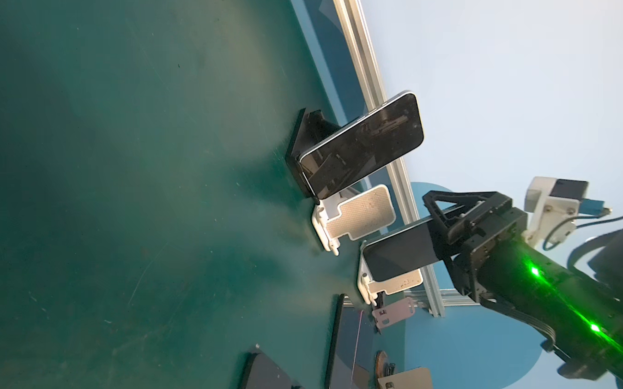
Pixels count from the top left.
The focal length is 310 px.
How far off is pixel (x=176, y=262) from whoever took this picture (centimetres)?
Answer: 20.6
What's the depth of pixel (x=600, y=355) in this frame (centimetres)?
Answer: 25.0
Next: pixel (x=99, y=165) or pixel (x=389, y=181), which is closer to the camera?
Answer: pixel (x=99, y=165)
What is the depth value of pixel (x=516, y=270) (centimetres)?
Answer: 30.7
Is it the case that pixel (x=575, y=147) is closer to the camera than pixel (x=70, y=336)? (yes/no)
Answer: no
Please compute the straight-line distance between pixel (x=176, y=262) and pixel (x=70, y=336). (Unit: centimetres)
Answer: 7.8
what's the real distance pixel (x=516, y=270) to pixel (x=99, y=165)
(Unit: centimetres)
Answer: 34.8
